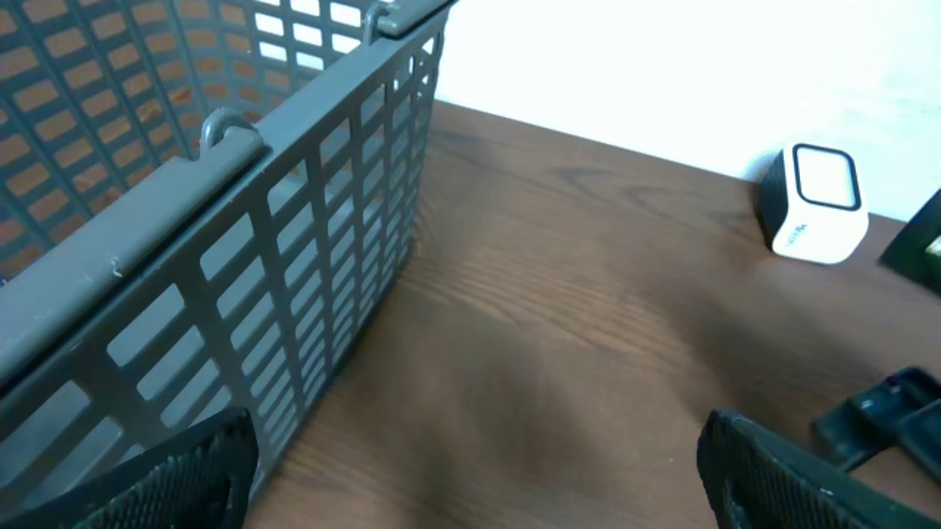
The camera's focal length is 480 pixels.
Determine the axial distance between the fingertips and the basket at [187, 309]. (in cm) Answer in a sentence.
The along-axis distance from the fingertips to the basket at [187, 309] works out to 5.8 cm.
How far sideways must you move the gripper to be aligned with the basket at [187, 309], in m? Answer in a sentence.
Lining my fingers up with the basket at [187, 309] takes a sideways move of 0.091 m to the left.
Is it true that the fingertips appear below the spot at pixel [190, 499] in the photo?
No.
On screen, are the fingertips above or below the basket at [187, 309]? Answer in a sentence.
The fingertips appear below the basket at [187, 309] in the picture.
